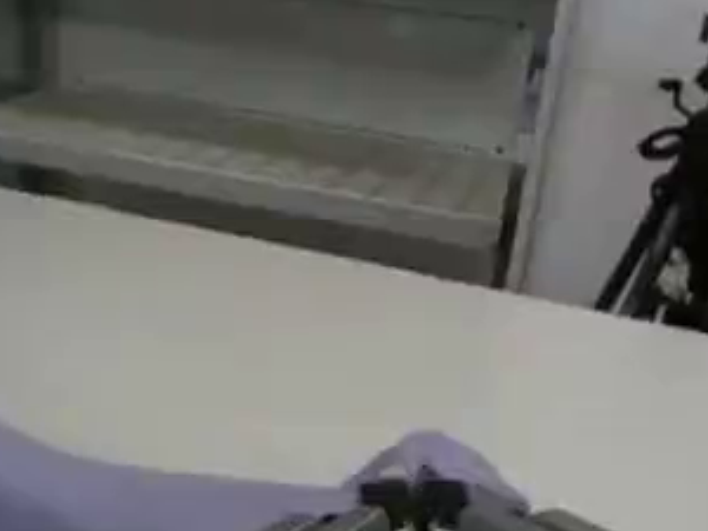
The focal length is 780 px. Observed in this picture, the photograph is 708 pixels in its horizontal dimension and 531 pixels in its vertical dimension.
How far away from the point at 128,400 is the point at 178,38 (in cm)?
114.3

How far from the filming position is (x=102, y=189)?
1497 millimetres

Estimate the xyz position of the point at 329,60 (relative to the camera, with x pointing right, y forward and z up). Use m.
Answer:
(-0.040, 1.359, 0.344)

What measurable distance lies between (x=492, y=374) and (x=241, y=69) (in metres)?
1.066

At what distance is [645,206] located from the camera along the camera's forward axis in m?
1.254

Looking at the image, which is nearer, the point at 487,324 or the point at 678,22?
the point at 487,324

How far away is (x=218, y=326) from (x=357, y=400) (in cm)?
11.5

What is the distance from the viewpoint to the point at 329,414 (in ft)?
1.342

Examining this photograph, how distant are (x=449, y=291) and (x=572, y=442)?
0.649 ft

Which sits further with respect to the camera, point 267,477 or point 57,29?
point 57,29

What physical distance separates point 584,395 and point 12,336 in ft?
1.099

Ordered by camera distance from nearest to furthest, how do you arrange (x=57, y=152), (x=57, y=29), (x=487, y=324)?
1. (x=487, y=324)
2. (x=57, y=152)
3. (x=57, y=29)

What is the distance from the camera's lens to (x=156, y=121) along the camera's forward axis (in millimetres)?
1316

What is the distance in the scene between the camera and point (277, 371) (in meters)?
0.446

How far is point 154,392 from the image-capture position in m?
0.413

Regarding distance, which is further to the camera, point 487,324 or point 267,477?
point 487,324

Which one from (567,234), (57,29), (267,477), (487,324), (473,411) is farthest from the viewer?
(57,29)

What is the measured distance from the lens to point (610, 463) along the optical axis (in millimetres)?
388

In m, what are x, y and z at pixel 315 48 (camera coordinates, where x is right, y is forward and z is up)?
(-0.063, 1.360, 0.364)

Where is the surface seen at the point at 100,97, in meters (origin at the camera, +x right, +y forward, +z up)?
(-0.452, 1.452, 0.297)

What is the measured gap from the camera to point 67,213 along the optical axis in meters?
0.668

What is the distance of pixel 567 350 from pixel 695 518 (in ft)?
0.551

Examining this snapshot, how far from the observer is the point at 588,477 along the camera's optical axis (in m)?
0.375
